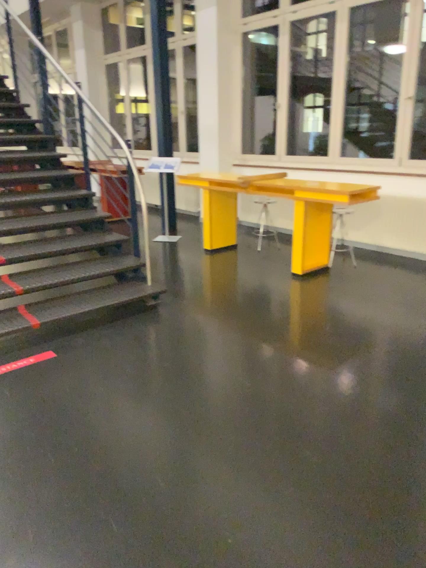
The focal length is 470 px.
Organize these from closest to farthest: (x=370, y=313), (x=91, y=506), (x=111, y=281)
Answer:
(x=91, y=506), (x=370, y=313), (x=111, y=281)

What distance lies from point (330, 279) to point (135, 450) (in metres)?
2.83

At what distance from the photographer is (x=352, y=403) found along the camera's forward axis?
248 centimetres

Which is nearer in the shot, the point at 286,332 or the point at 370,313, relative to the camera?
the point at 286,332

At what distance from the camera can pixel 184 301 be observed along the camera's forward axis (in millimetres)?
3975

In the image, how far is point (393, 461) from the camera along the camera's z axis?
206 cm

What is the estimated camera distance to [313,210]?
4.59 m

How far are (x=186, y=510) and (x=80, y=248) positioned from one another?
2736mm

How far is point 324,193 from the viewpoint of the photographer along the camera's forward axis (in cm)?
426

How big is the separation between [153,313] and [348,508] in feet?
7.54

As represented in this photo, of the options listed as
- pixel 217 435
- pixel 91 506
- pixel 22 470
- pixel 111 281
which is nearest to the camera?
pixel 91 506

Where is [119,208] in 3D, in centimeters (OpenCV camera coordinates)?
(-87, -65, 441)

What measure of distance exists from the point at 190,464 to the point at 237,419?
15.4 inches

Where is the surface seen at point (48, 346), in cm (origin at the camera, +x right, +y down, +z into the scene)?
(-112, 47, 322)

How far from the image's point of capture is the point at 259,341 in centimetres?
323

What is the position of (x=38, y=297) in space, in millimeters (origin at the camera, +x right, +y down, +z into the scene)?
(-1326, 149, 3561)

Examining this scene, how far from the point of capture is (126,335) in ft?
11.2

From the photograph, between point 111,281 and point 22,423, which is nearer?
point 22,423

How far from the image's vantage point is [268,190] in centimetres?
467

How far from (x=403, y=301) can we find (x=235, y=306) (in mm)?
1381

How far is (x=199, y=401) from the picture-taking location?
8.34 ft

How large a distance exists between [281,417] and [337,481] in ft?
1.59

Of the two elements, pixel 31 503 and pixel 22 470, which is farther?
pixel 22 470
